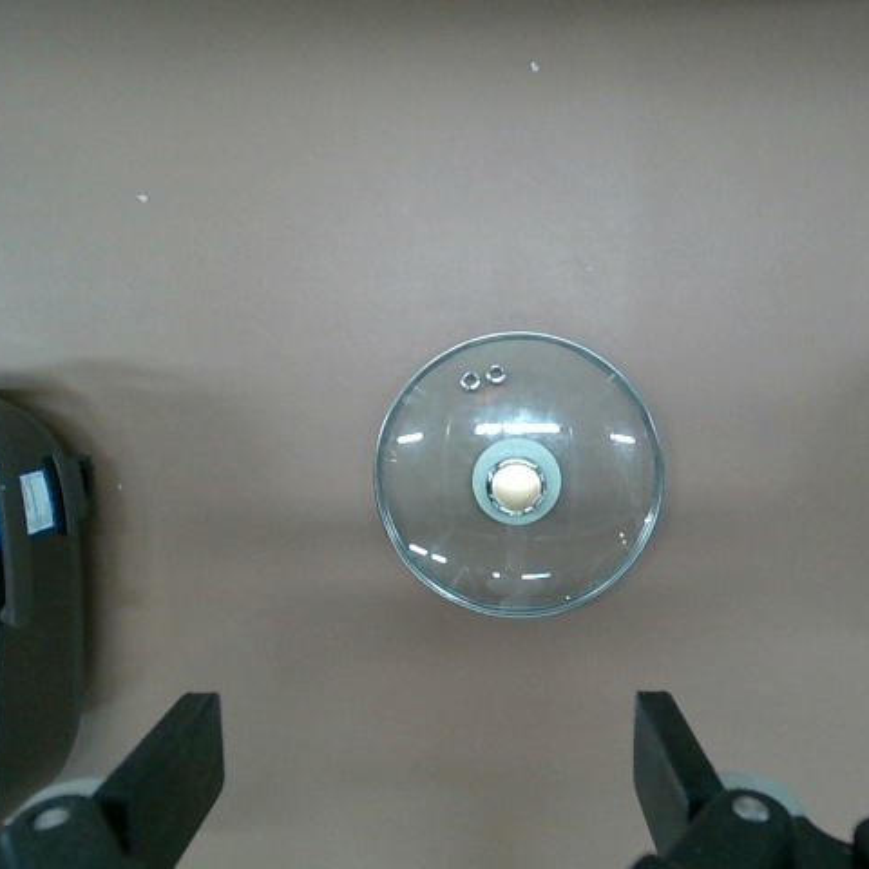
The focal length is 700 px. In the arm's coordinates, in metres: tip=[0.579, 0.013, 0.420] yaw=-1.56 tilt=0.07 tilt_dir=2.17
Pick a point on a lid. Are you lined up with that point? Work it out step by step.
Lid: at (518, 473)
Where the gripper would land: (492, 453)
Offset right in the image ≈ 0.022 m
Offset up in the image ≈ -0.013 m
Image right, in the arm's axes = (cos(yaw), sin(yaw)) = (cos(-1.56), sin(-1.56)) = (0.011, -1.000)
Image up, in the arm's axes = (-sin(yaw), cos(yaw)) = (1.000, 0.011)
Move = offset right * image right + offset up * image up = 0.022 * (0.011, -1.000) + (-0.013) * (1.000, 0.011) = (-0.013, -0.022) m
New position = tip + move = (0.579, 0.013) + (-0.013, -0.022) = (0.566, -0.009) m
Length of the move = sqrt((-0.013)^2 + (-0.022)^2) = 0.026 m
Lined up (within 0.02 m)? 0.026 >= 0.02, so no
